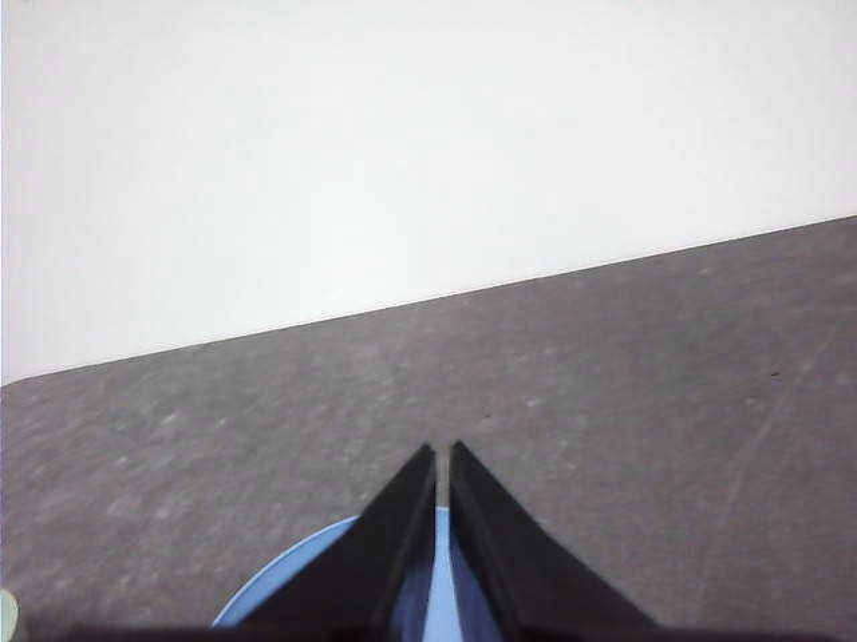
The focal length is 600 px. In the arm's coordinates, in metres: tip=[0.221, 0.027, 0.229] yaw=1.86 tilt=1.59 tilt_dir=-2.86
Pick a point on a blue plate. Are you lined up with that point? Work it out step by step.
Blue plate: at (442, 618)
Spot straight below the gripper: below the picture
Offset right in the picture ≈ -0.060 m
Offset up in the picture ≈ 0.161 m
Picture right, in the arm's axes = (cos(yaw), sin(yaw)) = (cos(1.86), sin(1.86)) = (-0.285, 0.958)
Picture up, in the arm's axes = (-sin(yaw), cos(yaw)) = (-0.958, -0.285)
Move = offset right * picture right + offset up * picture up = -0.060 * (-0.285, 0.958) + 0.161 * (-0.958, -0.285) = (-0.137, -0.103) m
Goal = tip + move = (0.221, 0.027) + (-0.137, -0.103) = (0.084, -0.076) m
Length of the move = sqrt((-0.137)^2 + (-0.103)^2) = 0.171 m
Lined up (within 0.02 m)? 0.171 >= 0.02, so no
